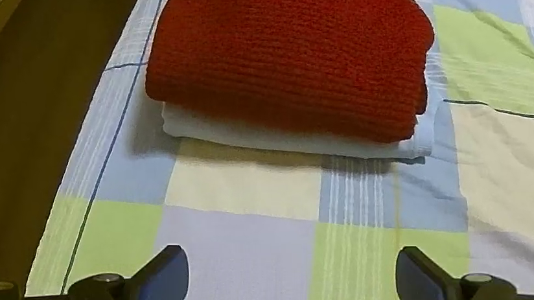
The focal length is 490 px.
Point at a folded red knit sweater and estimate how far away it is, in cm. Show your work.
Pixel: (289, 41)
Opposite edges: (162, 10), (424, 68)
Span in pixels = sqrt((424 - 162)**2 + (68 - 10)**2) = 268 px
Real span ~ 24.4 cm
Depth = focal length * real span / span in pixels = 490 * 24.4 / 268 = 44.6 cm
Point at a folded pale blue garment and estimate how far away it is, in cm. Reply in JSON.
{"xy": [302, 138], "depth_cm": 44.2}
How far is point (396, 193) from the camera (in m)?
0.445
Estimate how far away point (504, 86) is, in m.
0.531
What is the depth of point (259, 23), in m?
0.419
